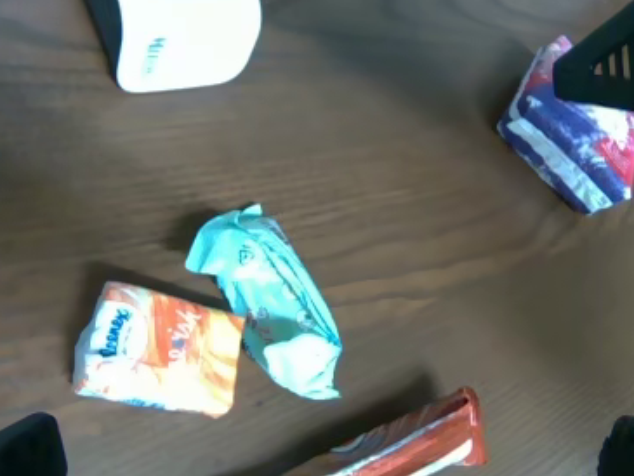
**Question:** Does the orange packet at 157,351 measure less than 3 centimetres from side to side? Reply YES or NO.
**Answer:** NO.

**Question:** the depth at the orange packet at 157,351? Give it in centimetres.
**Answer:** 26.9 centimetres.

